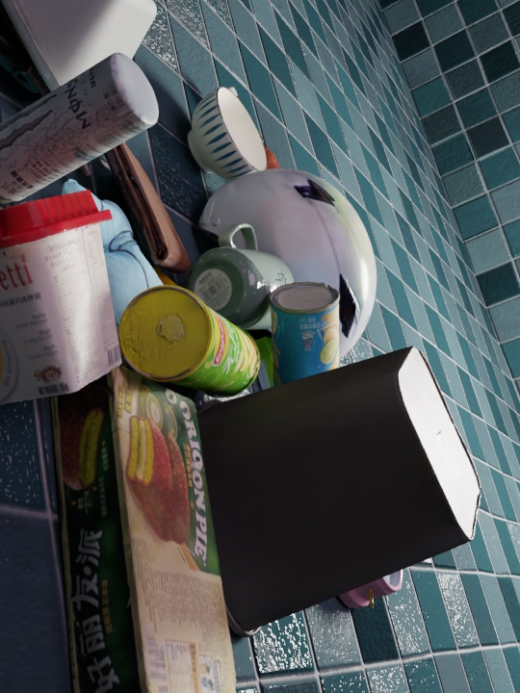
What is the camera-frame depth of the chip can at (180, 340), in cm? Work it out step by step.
Edges: (127, 304), (244, 390)
Real size across the view ≈ 12.2 cm
Size in the image = √((244 − 127)² + (390 − 304)²) = 145 px
Focal length ≈ 880 px
Distance from the camera = focal length × real size / size in the image = 880 × 12.2 / 145 = 74.0 cm
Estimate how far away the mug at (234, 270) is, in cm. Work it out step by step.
Edges: (196, 261), (269, 328)
Real size across the view ≈ 10.2 cm
Size in the image = √((269 − 196)² + (328 − 261)²) = 99 px
Distance from the camera = focal length × real size / size in the image = 880 × 10.2 / 99 = 90.7 cm
